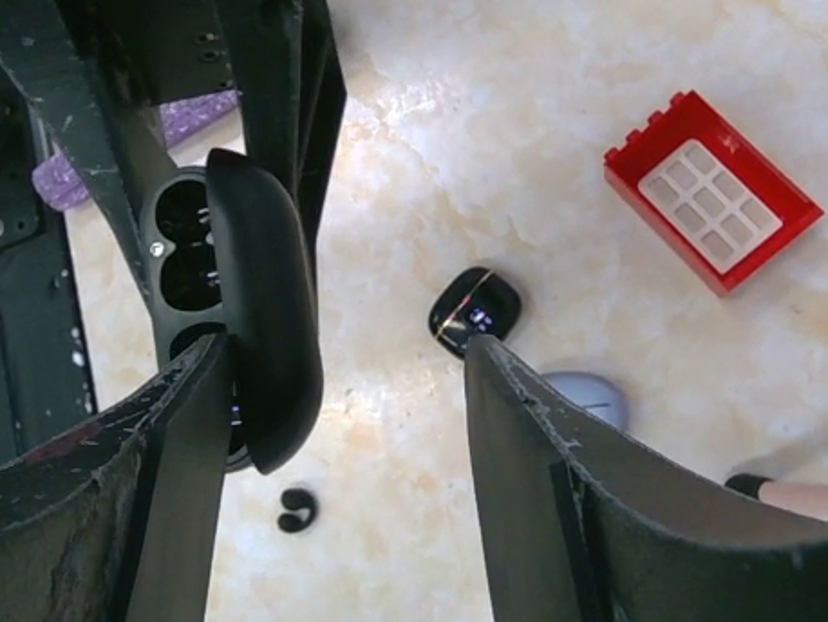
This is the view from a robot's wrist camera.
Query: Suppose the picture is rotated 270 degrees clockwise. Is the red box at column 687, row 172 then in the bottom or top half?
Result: top
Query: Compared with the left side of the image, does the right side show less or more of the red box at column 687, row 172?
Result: more
